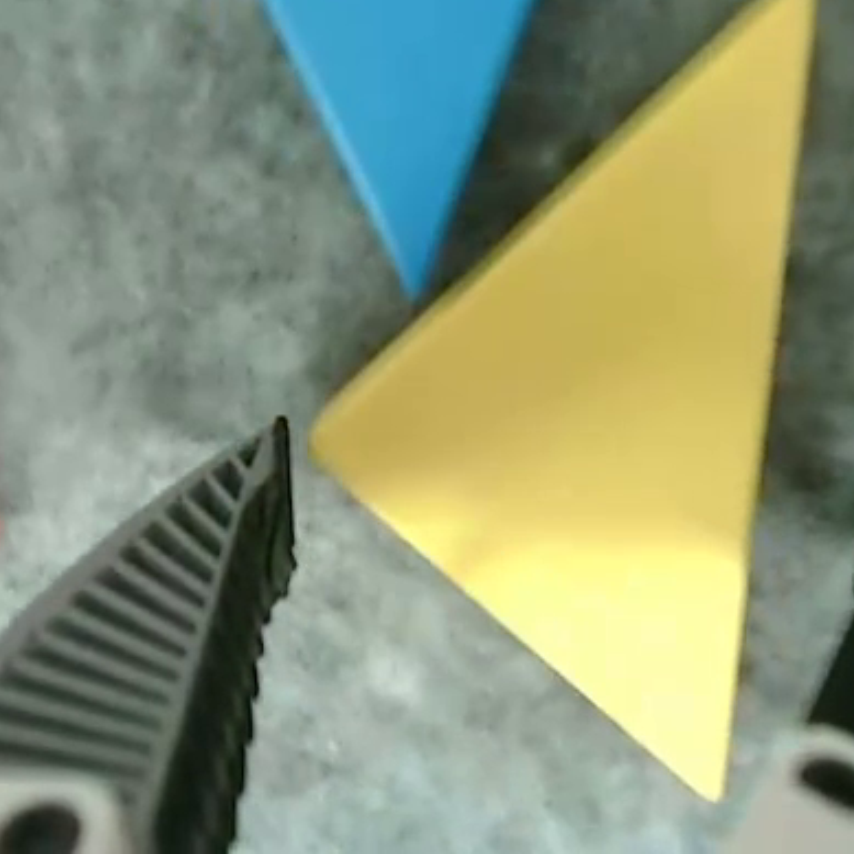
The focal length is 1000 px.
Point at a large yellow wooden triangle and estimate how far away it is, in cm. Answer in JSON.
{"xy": [637, 297], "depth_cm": 9.5}
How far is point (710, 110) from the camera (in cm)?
8.7
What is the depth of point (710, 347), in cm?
9.6
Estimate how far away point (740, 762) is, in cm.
12.3
